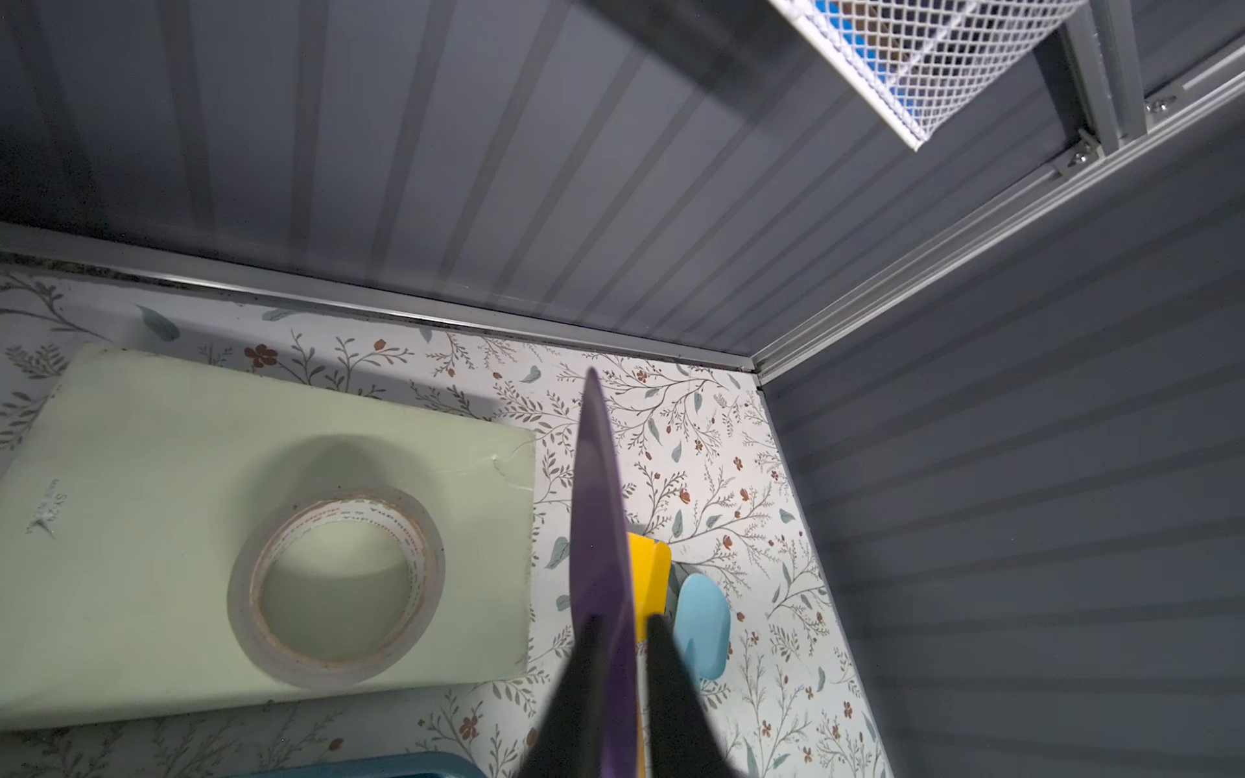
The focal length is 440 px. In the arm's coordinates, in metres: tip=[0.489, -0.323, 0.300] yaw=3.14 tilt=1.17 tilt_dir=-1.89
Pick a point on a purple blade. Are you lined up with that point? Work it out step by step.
Purple blade: at (603, 595)
Where the gripper would land if lowered vertically: (622, 634)
Offset right in the picture ≈ -0.001 m
Offset up in the picture ≈ 0.008 m
Picture right, in the arm's axes = (cos(yaw), sin(yaw)) = (cos(3.14), sin(3.14)) = (-1.000, 0.002)
Picture up, in the arm's axes = (-sin(yaw), cos(yaw)) = (-0.002, -1.000)
Move = offset right * picture right + offset up * picture up = -0.001 * (-1.000, 0.002) + 0.008 * (-0.002, -1.000) = (0.001, -0.008) m
New position = tip + move = (0.489, -0.323) + (0.001, -0.008) = (0.490, -0.331) m
Distance to move = sqrt(0.001^2 + (-0.008)^2) = 0.008 m
Lined up (within 0.02 m)? 0.008 < 0.02, so yes
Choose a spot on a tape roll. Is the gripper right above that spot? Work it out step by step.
Tape roll: at (382, 506)
Where the gripper would land if lowered vertically: (622, 634)
Offset right in the picture ≈ -0.030 m
Offset up in the picture ≈ 0.079 m
Picture right, in the arm's axes = (cos(yaw), sin(yaw)) = (cos(3.14), sin(3.14)) = (-1.000, 0.002)
Picture up, in the arm's axes = (-sin(yaw), cos(yaw)) = (-0.002, -1.000)
Move = offset right * picture right + offset up * picture up = -0.030 * (-1.000, 0.002) + 0.079 * (-0.002, -1.000) = (0.030, -0.079) m
New position = tip + move = (0.489, -0.323) + (0.030, -0.079) = (0.519, -0.402) m
Distance to move = sqrt(0.030^2 + (-0.079)^2) = 0.085 m
Lined up (within 0.02 m)? 0.085 >= 0.02, so no
